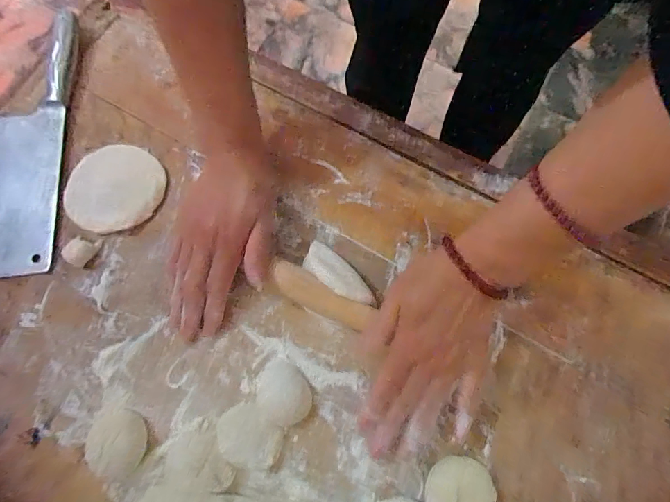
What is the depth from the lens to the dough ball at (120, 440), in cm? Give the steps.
Edge pixels: (116, 408), (116, 480)
Physical span parallel to the image plane ≈ 6.3 cm
Span in pixels = 480 − 408 = 72 px
Focal length ≈ 390 px
Distance = focal length × physical span / span in pixels = 390 × 6.3 / 72 = 34.1 cm
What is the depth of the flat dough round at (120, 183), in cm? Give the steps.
Edge pixels: (64, 188), (166, 187)
Physical span parallel to the image plane ≈ 10.5 cm
Span in pixels = √((166 − 64)² + (188 − 187)²) = 102 px
Distance = focal length × physical span / span in pixels = 390 × 10.5 / 102 = 40.1 cm
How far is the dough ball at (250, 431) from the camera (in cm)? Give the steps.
Edge pixels: (216, 434), (284, 434)
Physical span parallel to the image plane ≈ 5.8 cm
Span in pixels = 284 − 216 = 68 px
Distance = focal length × physical span / span in pixels = 390 × 5.8 / 68 = 33.3 cm
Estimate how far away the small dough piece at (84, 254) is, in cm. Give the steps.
Edge pixels: (60, 251), (99, 251)
Physical span parallel to the image plane ≈ 3.9 cm
Span in pixels = 99 − 60 = 39 px
Distance = focal length × physical span / span in pixels = 390 × 3.9 / 39 = 39.0 cm
